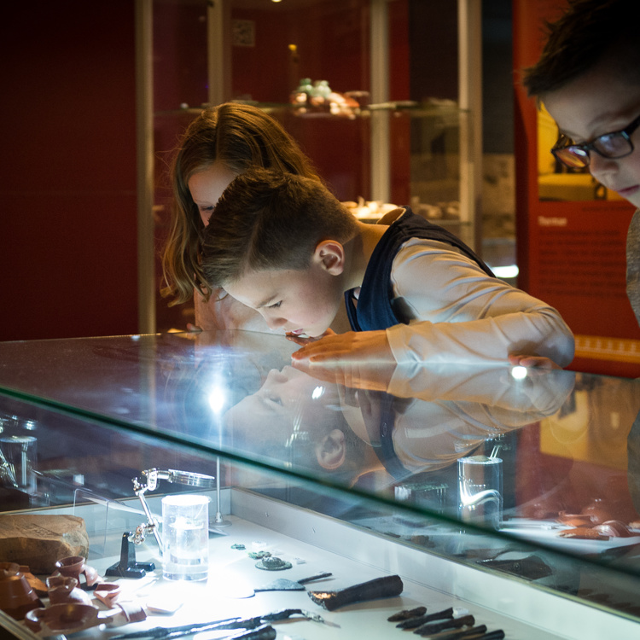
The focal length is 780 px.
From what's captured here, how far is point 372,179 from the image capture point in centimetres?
349

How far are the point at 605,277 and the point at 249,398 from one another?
7.29 ft

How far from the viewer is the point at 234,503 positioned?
4.16ft

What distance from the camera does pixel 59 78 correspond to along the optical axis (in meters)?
3.76

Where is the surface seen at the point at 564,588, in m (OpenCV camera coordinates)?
(0.28, 0.30, 0.89)

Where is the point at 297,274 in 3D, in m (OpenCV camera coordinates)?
(-0.04, -0.08, 1.44)

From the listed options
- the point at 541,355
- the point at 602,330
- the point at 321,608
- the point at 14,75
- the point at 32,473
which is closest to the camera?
the point at 321,608

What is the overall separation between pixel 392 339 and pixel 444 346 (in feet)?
0.28

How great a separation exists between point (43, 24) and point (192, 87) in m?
0.86

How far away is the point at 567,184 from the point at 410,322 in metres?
1.74

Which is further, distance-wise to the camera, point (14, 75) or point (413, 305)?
point (14, 75)

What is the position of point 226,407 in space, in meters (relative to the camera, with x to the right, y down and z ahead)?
(-0.10, 0.10, 0.85)

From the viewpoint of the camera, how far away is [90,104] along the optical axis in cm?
381

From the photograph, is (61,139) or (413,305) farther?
(61,139)

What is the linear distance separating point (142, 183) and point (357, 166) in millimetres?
1089

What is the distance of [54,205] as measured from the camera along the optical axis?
3.80 metres

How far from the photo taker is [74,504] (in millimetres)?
1366

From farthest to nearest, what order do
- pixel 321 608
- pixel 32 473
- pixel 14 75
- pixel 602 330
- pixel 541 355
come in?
pixel 14 75
pixel 602 330
pixel 32 473
pixel 541 355
pixel 321 608

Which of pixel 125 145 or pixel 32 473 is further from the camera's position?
pixel 125 145

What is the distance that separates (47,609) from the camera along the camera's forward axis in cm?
106

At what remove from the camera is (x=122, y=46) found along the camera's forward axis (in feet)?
12.5

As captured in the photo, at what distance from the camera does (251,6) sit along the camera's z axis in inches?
133

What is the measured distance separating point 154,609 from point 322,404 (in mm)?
407
